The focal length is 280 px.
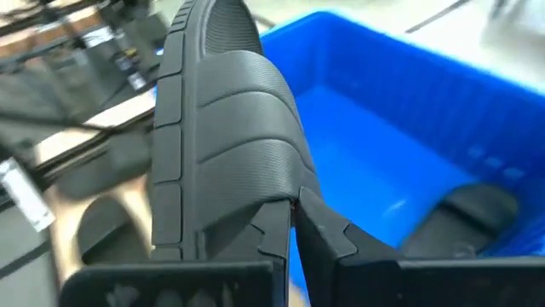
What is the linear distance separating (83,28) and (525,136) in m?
1.624

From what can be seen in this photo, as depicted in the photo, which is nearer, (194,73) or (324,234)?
(324,234)

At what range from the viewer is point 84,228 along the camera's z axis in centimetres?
49.5

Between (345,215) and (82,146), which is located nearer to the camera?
(345,215)

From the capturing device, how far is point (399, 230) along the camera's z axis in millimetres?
467

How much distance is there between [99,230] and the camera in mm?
479

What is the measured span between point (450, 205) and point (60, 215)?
0.741 m

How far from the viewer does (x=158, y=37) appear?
666 millimetres

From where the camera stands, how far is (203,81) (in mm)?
127

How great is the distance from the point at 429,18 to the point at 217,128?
3079 mm

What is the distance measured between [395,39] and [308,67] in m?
0.201

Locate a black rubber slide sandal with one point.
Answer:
[226,128]

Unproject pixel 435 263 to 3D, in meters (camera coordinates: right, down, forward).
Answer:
(0.021, 0.014, 0.035)

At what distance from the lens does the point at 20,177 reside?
56.0 cm

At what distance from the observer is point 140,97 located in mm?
779

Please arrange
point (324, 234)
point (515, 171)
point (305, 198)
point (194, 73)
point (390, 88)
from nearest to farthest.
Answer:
point (324, 234)
point (305, 198)
point (194, 73)
point (515, 171)
point (390, 88)

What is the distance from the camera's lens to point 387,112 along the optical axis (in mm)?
608

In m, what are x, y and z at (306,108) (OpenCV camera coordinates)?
(0.086, -0.109, 0.695)
